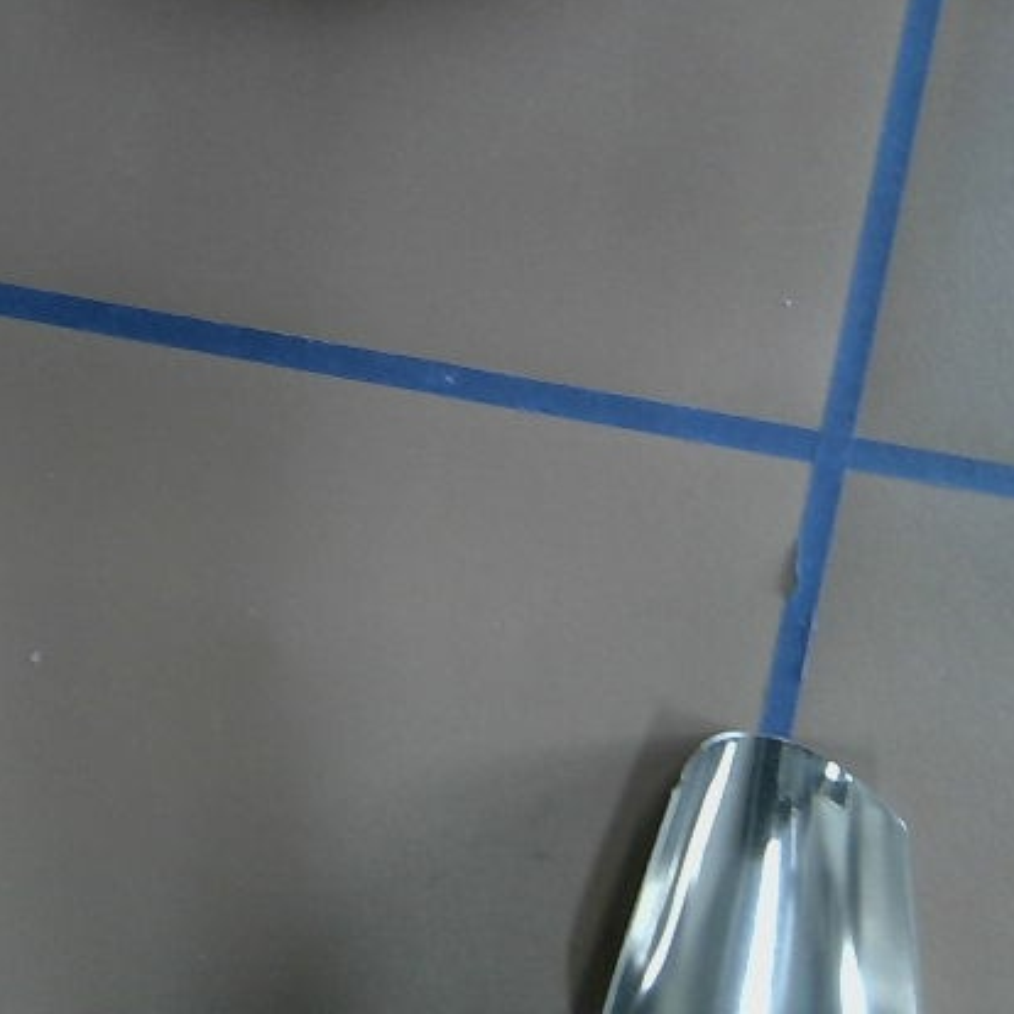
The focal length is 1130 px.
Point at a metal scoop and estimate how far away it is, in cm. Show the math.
Location: (775, 909)
Edges: (647, 873), (907, 873)
Size in pixels = 907 - 647 = 260 px
Real size ≈ 7.9 cm
Depth = focal length × real size / size in pixels = 1130 × 7.9 / 260 = 34.3 cm
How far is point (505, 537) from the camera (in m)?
0.34
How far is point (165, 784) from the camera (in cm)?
34.3
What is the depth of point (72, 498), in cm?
34.1
